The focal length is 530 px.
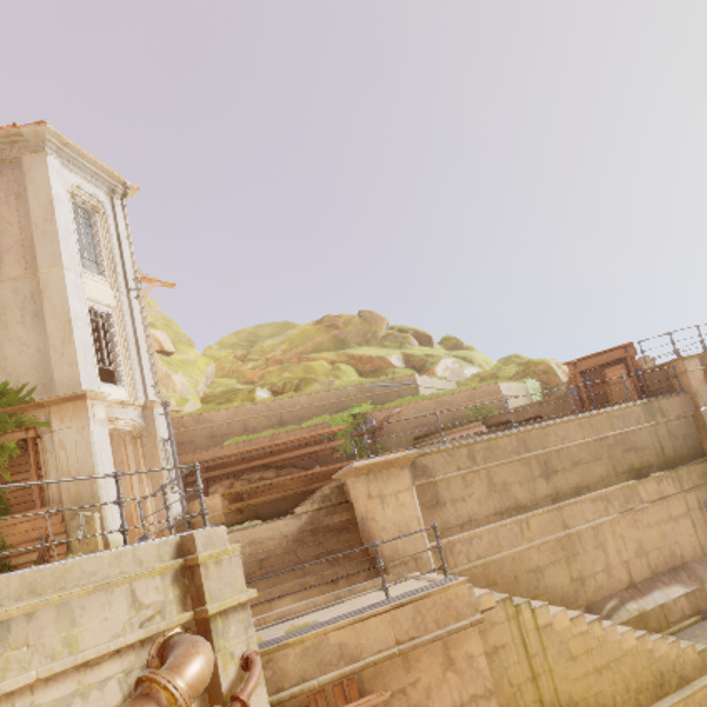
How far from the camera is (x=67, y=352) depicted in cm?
1621

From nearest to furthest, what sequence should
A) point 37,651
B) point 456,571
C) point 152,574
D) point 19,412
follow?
1. point 37,651
2. point 152,574
3. point 456,571
4. point 19,412

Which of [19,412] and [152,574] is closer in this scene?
[152,574]

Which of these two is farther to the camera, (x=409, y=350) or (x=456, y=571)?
(x=409, y=350)

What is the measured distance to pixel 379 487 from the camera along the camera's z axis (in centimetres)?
1137

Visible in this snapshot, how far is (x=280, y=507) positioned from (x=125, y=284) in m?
9.45

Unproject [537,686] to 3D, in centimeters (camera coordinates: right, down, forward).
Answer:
(327, 592, 867)

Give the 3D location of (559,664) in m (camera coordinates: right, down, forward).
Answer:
(3.75, 5.68, 8.90)

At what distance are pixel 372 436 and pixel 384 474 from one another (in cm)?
884

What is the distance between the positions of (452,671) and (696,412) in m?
11.8

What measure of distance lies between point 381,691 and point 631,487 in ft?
30.9

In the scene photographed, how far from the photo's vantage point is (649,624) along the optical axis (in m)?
12.1

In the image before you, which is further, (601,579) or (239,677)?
(601,579)

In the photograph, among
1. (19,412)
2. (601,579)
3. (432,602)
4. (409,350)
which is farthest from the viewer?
(409,350)

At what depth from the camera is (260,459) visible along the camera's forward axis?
19600 millimetres

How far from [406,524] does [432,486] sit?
148cm

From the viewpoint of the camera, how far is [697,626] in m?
12.1

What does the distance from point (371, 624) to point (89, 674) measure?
404cm

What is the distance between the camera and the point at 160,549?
23.5 ft

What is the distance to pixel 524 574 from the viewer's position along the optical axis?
39.6 ft

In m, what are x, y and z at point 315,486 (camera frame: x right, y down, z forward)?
(-1.12, 4.30, 16.87)

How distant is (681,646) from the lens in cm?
968

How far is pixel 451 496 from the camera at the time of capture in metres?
12.4
